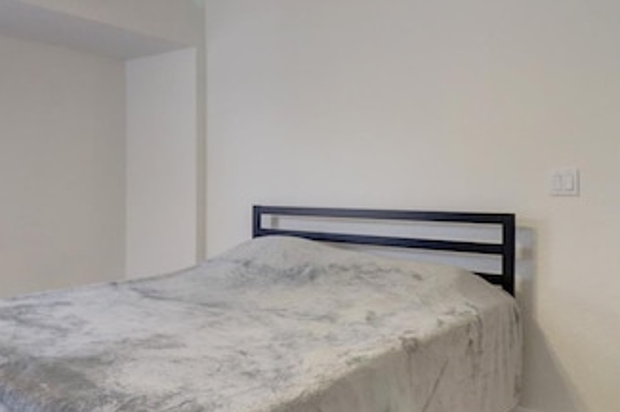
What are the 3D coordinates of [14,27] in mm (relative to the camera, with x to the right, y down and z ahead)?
(-1848, -1116, 3558)

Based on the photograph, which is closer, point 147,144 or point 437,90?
point 437,90

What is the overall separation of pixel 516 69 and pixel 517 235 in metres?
0.80

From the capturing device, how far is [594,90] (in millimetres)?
2592

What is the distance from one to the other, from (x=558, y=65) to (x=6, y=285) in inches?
141

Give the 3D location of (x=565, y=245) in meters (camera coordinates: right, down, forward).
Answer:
(1.17, 0.17, 2.69)

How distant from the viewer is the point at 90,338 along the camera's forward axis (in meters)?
1.85

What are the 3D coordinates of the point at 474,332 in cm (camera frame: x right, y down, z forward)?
(63, 48, 226)

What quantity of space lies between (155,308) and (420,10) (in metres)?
2.04

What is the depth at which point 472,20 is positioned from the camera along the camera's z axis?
2.93m

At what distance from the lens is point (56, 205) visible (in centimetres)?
414

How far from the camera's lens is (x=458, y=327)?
2.17 metres

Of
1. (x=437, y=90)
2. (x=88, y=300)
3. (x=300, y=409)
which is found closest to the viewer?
(x=300, y=409)

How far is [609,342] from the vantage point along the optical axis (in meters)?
2.60

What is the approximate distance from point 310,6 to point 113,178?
6.80 feet

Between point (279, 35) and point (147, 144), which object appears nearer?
point (279, 35)

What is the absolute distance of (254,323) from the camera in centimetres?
212

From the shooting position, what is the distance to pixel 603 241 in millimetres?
2589

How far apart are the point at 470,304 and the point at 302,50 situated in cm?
195

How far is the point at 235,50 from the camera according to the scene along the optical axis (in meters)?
3.94

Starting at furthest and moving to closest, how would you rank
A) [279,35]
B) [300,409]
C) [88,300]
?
1. [279,35]
2. [88,300]
3. [300,409]

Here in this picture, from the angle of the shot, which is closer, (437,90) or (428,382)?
(428,382)

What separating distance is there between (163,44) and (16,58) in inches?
38.2
